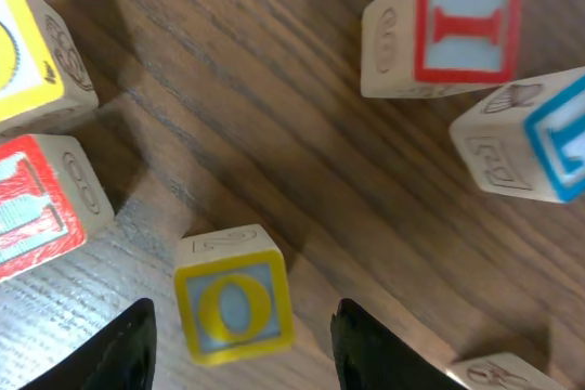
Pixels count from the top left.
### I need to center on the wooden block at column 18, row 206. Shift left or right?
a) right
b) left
b

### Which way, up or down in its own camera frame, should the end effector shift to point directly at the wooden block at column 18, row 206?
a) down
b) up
b

